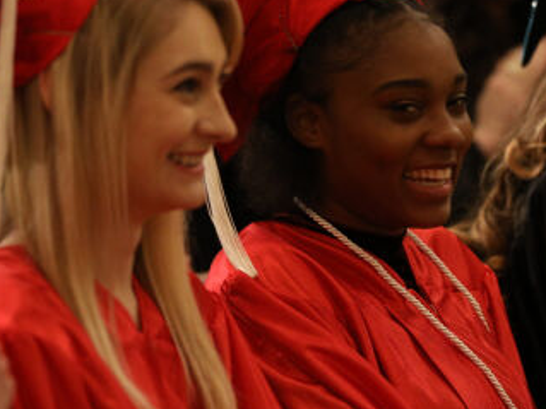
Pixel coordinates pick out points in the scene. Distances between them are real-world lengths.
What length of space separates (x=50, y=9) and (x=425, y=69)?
45.9 inches

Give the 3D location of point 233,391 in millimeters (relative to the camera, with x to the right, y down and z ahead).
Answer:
(-59, 280, 5163)

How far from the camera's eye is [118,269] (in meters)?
4.96

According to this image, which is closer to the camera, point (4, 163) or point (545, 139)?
point (4, 163)

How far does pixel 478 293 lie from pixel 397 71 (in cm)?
80

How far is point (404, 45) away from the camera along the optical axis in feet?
19.1

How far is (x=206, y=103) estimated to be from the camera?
4954 mm

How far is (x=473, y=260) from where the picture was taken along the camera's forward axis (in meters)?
6.60

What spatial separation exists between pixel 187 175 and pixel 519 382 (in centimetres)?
147

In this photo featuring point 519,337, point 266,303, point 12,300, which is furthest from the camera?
point 519,337

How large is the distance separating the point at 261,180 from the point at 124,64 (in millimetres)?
1352

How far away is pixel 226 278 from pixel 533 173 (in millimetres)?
1309

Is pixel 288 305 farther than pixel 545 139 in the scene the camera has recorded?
No

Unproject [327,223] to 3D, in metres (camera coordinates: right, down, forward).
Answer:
(0.10, 0.03, 6.02)

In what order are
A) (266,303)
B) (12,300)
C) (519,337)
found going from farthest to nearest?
1. (519,337)
2. (266,303)
3. (12,300)

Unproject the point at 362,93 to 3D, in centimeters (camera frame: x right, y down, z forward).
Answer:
(15, -19, 585)

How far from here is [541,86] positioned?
7261 mm

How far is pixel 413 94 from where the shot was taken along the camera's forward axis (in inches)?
230

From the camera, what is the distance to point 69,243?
4.79 m

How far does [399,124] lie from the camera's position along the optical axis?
5846mm

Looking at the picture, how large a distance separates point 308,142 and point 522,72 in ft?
9.34

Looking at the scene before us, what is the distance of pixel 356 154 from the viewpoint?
5.87m

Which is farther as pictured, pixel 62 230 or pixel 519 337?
pixel 519 337
